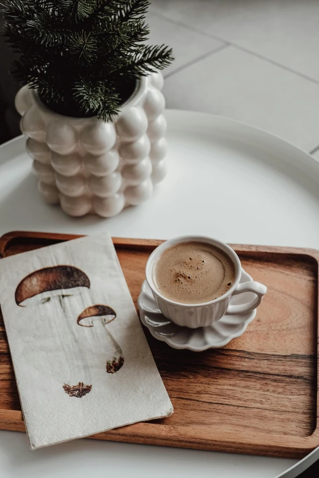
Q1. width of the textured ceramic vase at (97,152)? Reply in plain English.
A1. Around 143 millimetres, I'd say.

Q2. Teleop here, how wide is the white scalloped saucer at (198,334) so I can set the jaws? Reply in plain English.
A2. The white scalloped saucer at (198,334): about 101 millimetres.

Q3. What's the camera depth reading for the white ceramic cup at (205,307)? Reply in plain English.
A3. Estimated at 726 millimetres.

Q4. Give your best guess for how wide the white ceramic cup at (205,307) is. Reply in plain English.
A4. Something like 84 millimetres.

